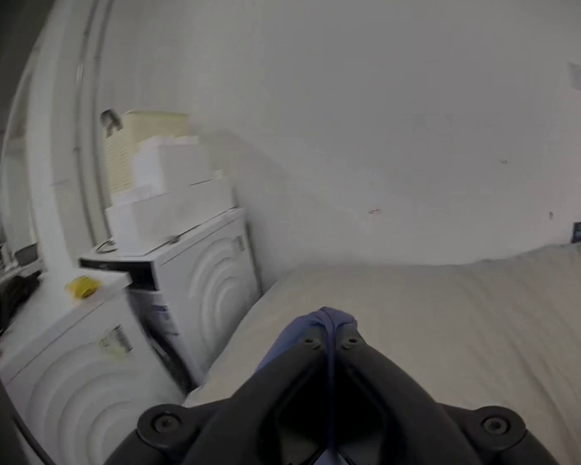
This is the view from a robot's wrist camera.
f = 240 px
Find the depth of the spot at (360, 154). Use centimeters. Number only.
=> 95.8
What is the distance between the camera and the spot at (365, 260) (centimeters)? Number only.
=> 109.2
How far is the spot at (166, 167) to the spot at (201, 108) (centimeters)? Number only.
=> 57.2
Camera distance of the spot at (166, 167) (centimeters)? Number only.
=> 74.9
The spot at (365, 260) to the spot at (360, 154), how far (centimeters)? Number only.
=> 49.7
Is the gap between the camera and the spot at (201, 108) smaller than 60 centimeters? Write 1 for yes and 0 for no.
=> 0
